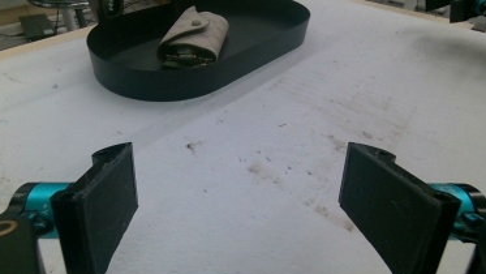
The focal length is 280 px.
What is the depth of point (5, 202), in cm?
16.8
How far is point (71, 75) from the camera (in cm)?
28.3
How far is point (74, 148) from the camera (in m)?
0.206
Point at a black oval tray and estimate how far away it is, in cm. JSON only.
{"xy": [267, 22], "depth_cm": 41.0}
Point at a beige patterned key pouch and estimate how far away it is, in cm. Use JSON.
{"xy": [192, 43], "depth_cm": 28.4}
